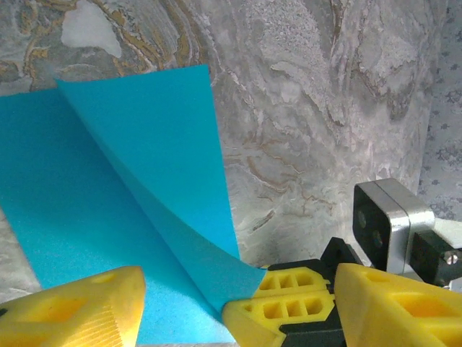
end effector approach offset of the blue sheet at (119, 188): 38 millimetres
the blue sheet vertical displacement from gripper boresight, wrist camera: up by 14 millimetres
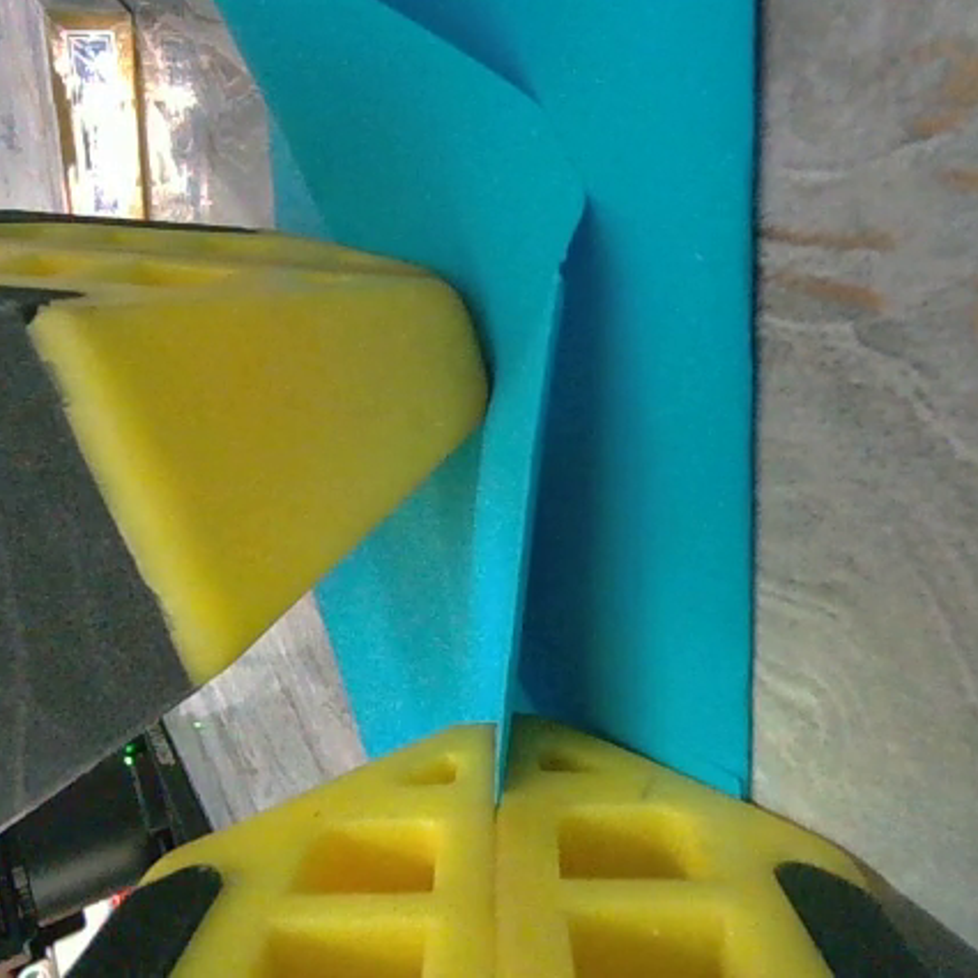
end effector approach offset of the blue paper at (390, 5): 27 millimetres
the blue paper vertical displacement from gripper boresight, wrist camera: up by 72 millimetres
